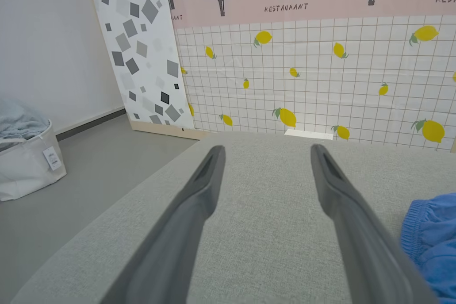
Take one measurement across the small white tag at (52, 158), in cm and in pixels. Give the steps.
Real size ≈ 10.8 cm
Endpoints: (47, 148), (57, 168)
Apparent size = √((57 - 47)² + (168 - 148)²) = 22 px
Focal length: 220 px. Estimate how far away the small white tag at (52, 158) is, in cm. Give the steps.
Distance = focal length · real size / apparent size = 220 · 10.8 / 22 = 108.0 cm
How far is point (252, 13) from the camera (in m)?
0.882
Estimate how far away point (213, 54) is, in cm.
102.4
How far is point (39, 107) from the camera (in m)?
1.332
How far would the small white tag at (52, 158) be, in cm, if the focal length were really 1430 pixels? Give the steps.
Distance = focal length · real size / apparent size = 1430 · 10.8 / 22 = 702.0 cm
